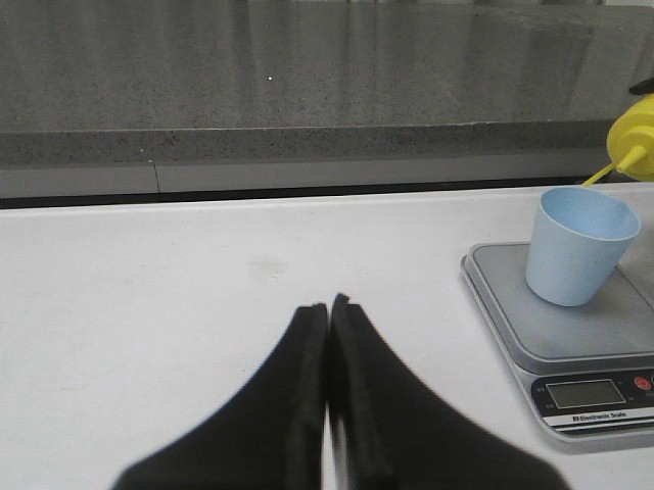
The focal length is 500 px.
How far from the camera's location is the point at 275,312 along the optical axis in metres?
0.463

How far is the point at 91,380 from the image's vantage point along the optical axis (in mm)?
397

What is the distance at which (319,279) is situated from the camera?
1.651 ft

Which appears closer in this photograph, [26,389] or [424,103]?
[26,389]

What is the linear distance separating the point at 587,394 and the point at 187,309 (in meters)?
0.338

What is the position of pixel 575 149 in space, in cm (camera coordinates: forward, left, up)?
(65.0, -31.9, 9.4)

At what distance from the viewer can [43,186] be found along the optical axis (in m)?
0.578

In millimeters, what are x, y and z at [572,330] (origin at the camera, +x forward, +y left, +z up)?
(412, -200, -88)

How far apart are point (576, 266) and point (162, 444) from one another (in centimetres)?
33.7

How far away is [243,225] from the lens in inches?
22.57

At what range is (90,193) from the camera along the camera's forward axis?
0.593 meters

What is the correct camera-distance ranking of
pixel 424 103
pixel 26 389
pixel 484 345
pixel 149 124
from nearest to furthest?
pixel 26 389
pixel 484 345
pixel 149 124
pixel 424 103

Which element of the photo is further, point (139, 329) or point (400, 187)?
point (400, 187)

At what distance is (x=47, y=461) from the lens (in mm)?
342

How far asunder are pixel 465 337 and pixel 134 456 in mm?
281

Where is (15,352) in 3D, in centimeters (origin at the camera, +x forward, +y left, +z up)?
(41.6, 25.7, -10.7)

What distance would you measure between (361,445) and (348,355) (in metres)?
0.027

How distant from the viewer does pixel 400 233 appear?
57.2 cm

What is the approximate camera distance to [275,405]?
0.074 metres

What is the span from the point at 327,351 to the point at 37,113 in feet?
1.905

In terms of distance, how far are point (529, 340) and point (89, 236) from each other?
17.67 inches

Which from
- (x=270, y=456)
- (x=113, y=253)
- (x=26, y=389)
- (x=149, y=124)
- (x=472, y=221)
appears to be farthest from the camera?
(x=472, y=221)
